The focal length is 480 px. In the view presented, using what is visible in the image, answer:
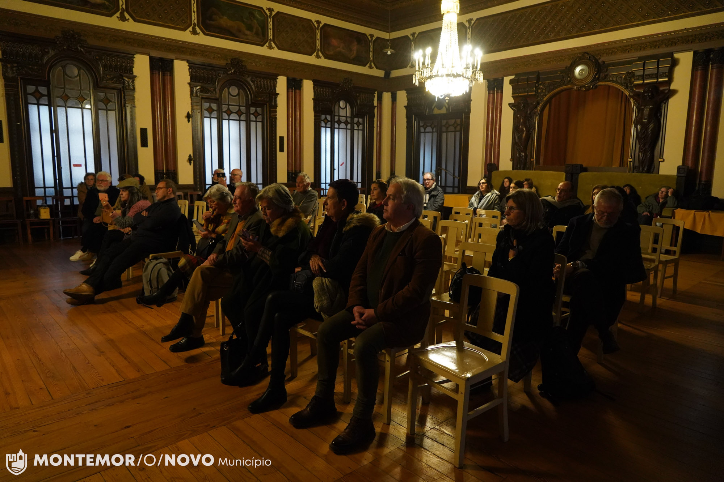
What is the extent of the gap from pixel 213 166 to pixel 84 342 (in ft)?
22.5

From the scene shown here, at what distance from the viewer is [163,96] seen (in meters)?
9.16

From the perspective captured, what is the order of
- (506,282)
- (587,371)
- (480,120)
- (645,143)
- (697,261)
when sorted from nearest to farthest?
(506,282) → (587,371) → (697,261) → (645,143) → (480,120)

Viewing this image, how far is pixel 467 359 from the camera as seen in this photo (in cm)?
243

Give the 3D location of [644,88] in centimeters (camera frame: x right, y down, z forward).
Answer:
(493, -266, 844)

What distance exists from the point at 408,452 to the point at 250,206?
217 centimetres

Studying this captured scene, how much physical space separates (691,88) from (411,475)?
867 centimetres

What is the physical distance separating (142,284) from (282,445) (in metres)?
3.71

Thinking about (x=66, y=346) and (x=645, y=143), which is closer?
(x=66, y=346)

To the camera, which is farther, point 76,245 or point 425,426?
point 76,245

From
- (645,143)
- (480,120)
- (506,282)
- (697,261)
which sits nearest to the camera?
(506,282)

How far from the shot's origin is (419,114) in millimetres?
12008

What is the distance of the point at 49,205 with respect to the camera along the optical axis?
332 inches

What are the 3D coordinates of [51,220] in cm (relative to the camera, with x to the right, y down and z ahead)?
(-528, -35, 825)

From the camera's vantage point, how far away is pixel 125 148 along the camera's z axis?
8.88 metres

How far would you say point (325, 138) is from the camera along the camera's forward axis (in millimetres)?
11719

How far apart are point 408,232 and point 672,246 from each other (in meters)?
5.00

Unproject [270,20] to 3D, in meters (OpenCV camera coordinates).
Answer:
(-1.96, -4.72, 10.33)

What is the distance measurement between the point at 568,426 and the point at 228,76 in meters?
9.30

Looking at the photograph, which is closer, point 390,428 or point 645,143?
point 390,428

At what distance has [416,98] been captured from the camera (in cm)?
1195

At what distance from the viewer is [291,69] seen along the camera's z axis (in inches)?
423

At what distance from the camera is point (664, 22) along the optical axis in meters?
8.27
